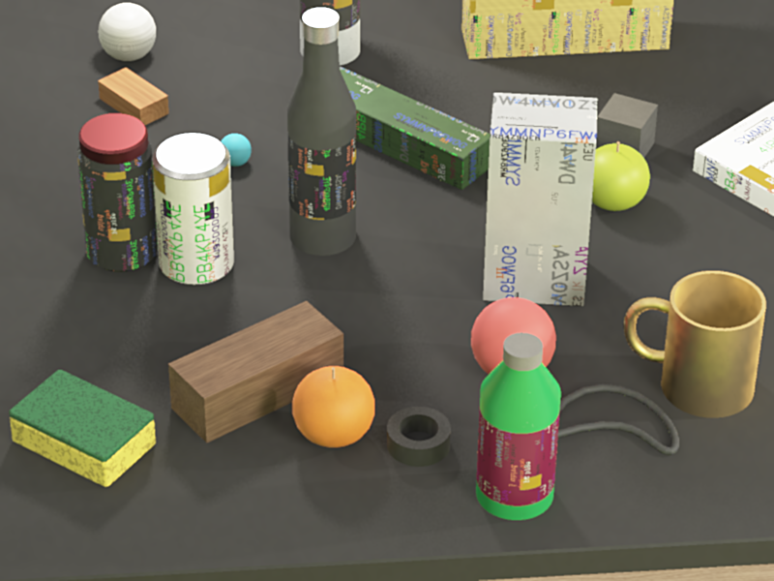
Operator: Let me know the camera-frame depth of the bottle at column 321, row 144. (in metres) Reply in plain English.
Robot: Roughly 2.07 m.
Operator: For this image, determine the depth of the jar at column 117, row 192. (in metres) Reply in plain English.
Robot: Somewhere near 2.07 m.
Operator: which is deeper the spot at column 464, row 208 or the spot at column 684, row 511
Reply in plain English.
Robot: The spot at column 464, row 208 is further.
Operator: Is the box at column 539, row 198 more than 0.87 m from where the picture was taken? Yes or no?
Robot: Yes
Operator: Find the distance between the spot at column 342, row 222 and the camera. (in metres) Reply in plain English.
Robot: Maybe 2.13 m.
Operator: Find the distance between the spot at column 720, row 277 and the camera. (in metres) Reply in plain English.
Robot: About 1.99 m.
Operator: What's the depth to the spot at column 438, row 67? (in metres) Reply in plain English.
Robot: Maybe 2.39 m.
